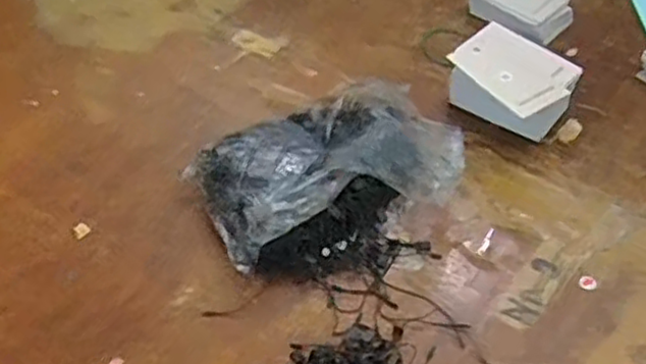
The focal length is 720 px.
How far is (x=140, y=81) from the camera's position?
0.608 metres

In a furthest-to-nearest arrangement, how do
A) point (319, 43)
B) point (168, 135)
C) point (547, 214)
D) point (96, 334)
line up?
point (319, 43), point (168, 135), point (547, 214), point (96, 334)

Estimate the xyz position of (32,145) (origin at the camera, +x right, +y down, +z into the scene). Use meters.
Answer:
(-0.224, -0.028, 0.557)

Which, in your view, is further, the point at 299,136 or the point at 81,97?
the point at 81,97

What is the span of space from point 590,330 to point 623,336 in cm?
1.9

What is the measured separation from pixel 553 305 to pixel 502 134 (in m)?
0.156

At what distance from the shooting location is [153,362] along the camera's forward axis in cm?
43.0

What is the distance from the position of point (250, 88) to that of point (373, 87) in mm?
122

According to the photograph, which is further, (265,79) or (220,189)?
(265,79)

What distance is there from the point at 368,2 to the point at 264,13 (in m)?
0.098

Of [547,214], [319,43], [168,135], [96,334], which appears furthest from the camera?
[319,43]

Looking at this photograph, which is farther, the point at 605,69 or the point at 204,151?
the point at 605,69

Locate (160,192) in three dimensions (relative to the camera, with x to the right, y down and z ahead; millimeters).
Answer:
(-118, 7, 524)

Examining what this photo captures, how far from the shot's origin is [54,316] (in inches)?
17.70

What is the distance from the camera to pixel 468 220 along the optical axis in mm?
496

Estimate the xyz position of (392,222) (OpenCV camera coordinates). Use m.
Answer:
(0.047, 0.027, 0.479)

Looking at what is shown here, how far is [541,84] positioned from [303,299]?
0.759 ft

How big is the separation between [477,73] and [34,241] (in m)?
0.333

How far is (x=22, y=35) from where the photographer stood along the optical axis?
0.653 metres

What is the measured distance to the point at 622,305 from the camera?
0.450 m

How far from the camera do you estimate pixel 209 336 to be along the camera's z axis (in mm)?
441

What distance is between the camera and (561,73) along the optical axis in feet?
1.726

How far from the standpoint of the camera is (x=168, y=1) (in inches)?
27.03
